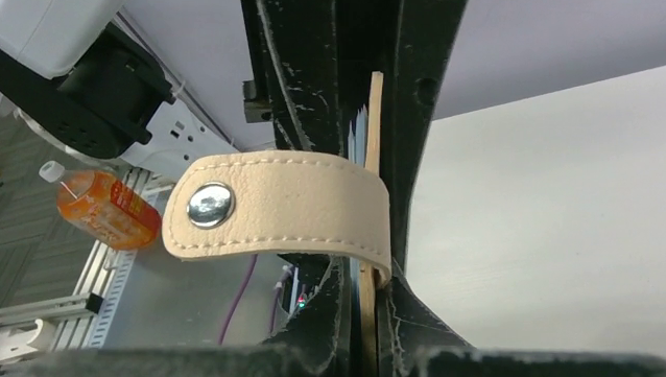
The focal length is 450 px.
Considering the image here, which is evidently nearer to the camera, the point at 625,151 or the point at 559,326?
the point at 559,326

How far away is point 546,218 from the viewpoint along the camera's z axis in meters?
0.553

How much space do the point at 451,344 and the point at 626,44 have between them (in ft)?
2.424

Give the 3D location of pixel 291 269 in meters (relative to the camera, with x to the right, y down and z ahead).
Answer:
(-0.060, 0.122, 0.673)

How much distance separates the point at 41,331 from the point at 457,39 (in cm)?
83.1

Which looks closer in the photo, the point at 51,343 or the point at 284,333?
the point at 284,333

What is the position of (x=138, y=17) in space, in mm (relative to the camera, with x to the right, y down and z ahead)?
(-283, -250, 700)

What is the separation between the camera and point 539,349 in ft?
1.507

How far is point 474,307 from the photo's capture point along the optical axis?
1.724ft

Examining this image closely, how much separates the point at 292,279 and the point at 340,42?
55.1 cm

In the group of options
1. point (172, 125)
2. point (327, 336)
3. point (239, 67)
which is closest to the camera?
point (327, 336)

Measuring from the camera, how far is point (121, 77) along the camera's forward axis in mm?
404

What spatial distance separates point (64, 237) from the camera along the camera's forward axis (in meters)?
2.488

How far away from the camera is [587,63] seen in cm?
67.2

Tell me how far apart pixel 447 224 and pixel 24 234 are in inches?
110.65

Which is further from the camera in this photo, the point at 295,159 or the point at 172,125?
the point at 172,125

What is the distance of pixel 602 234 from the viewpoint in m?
0.510

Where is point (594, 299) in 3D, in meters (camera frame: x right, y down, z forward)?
(0.292, 0.123, 0.472)

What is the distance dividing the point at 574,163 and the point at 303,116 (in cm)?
55.3

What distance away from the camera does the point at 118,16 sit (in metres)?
0.685

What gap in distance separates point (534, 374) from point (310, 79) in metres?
0.118

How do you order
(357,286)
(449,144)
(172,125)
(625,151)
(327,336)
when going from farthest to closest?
(449,144)
(625,151)
(172,125)
(357,286)
(327,336)

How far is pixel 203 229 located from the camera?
0.090m
